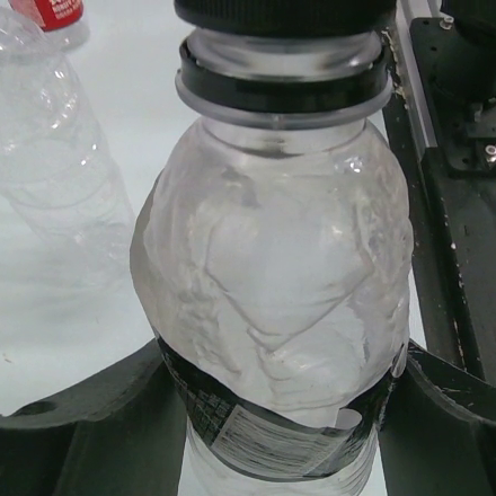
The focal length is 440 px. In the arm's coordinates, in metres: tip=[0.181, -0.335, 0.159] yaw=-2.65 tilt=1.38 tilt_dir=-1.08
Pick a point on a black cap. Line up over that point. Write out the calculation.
Black cap: pixel (247, 17)
Spot straight below the gripper: (284, 326)
Offset right in the image ~ -0.004 m
Offset up in the image ~ -0.001 m
Image right, in the arm's axes = (cos(yaw), sin(yaw)) = (cos(-2.65), sin(-2.65)) = (-0.882, -0.472)
Image up, in the arm's axes = (-sin(yaw), cos(yaw)) = (0.472, -0.882)
Move = offset right * image right + offset up * image up = -0.004 * (-0.882, -0.472) + (-0.001) * (0.472, -0.882) = (0.003, 0.003) m
Target = tip + move = (0.181, -0.335) + (0.003, 0.003) = (0.184, -0.332) m
Distance to move = sqrt(0.003**2 + 0.003**2) = 0.004 m
Lined up already (within 0.02 m)? 0.004 < 0.02, so yes
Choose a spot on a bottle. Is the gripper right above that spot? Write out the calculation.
Bottle: pixel (7, 98)
Spot straight below the gripper: (284, 326)
Offset right in the image ~ -0.115 m
Offset up in the image ~ 0.096 m
Image right, in the arm's axes = (cos(yaw), sin(yaw)) = (cos(-2.65), sin(-2.65)) = (-0.882, -0.472)
Image up, in the arm's axes = (-sin(yaw), cos(yaw)) = (0.472, -0.882)
Move = offset right * image right + offset up * image up = -0.115 * (-0.882, -0.472) + 0.096 * (0.472, -0.882) = (0.147, -0.030) m
Target = tip + move = (0.181, -0.335) + (0.147, -0.030) = (0.328, -0.365) m
Distance to move = sqrt(0.147**2 + (-0.030)**2) = 0.150 m
Lined up (within 0.02 m)? 0.150 >= 0.02, so no
